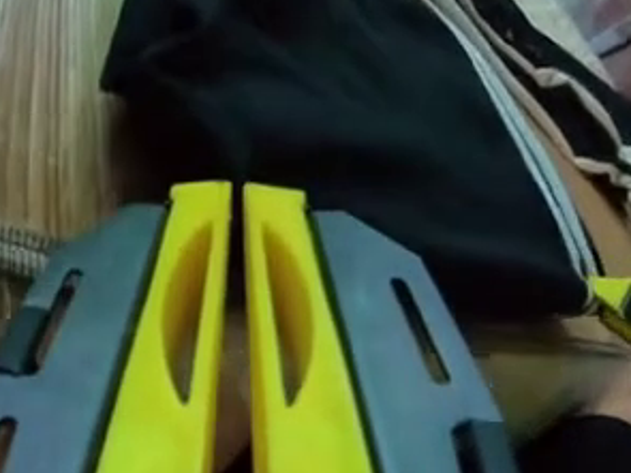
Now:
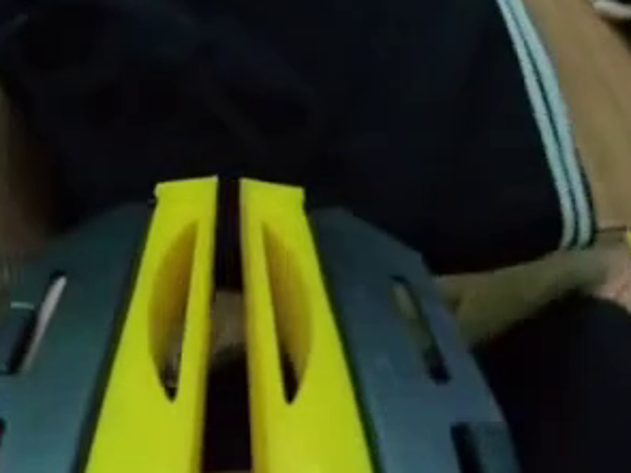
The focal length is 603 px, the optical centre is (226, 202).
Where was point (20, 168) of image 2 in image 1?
[140, 194]
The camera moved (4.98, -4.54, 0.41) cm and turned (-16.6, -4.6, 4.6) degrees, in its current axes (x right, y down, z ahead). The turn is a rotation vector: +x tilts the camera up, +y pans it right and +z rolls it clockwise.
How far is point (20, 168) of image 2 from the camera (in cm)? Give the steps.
In image 1: (140, 194)
Lens distortion: too large to triangulate
Estimated depth ≈ 18.2 cm
